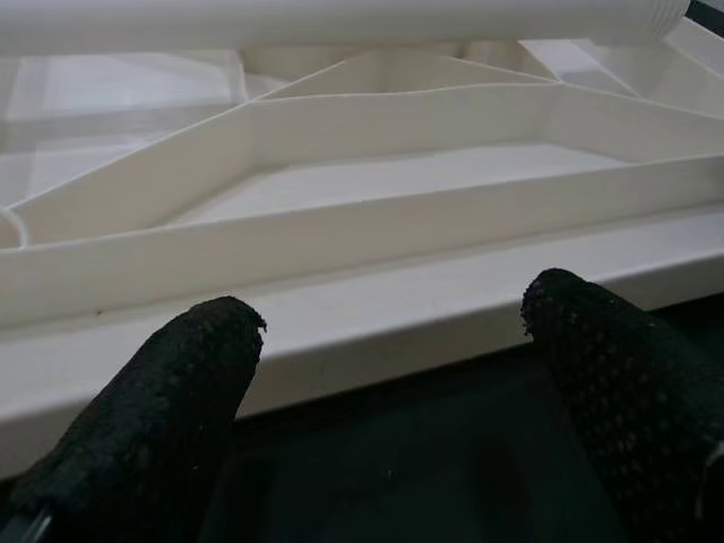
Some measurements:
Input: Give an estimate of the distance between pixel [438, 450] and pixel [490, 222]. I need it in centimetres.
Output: 8.0cm
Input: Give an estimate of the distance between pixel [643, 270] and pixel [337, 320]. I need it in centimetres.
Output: 10.4cm
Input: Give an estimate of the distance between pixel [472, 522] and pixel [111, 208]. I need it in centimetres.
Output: 14.8cm
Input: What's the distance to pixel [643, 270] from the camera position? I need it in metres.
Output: 0.153m
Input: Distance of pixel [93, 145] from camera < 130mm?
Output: No
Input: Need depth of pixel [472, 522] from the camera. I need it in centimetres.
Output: 13.1cm
